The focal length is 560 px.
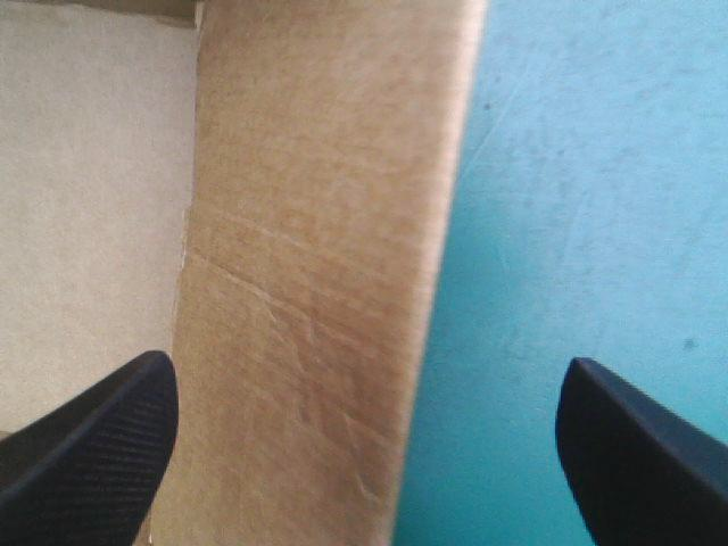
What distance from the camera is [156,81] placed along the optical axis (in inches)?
8.33

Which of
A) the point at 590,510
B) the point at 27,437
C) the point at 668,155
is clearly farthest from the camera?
the point at 668,155

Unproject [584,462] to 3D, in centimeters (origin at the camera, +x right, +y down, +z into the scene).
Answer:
(4.3, 4.2, 11.0)

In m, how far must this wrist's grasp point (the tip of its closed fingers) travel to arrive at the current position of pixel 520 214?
0.111

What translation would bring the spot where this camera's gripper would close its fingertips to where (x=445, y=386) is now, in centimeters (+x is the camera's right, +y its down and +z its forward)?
(3.1, 2.3, 10.1)

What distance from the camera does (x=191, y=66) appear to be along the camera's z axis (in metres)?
0.209

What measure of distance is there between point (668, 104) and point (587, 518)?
0.479ft

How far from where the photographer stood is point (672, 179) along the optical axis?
19.9 centimetres

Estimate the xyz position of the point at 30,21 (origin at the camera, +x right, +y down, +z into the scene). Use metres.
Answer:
(-0.124, -0.084, 0.212)

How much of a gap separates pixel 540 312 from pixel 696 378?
0.062 metres

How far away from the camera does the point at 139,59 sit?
0.211 m

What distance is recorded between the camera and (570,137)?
20.0 centimetres

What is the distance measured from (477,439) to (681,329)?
0.087 meters

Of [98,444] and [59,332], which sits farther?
[59,332]

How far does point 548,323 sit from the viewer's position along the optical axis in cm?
21.4

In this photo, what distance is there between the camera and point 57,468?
0.255 ft

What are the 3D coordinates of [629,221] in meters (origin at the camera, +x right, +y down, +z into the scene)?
(0.096, -0.009, 0.204)

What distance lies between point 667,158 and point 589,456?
0.430 feet

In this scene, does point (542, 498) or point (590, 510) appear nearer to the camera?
point (590, 510)

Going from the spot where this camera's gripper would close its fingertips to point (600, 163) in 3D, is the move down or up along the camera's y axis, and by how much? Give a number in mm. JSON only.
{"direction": "up", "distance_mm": 62}

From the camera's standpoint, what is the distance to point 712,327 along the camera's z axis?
8.16 inches

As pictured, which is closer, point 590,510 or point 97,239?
point 590,510

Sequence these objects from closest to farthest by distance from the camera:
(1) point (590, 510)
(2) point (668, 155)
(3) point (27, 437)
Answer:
1. (3) point (27, 437)
2. (1) point (590, 510)
3. (2) point (668, 155)

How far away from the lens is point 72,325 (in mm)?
235

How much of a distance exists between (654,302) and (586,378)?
0.388 ft

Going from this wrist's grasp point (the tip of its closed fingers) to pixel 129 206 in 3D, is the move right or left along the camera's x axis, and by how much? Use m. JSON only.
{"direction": "left", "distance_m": 0.093}
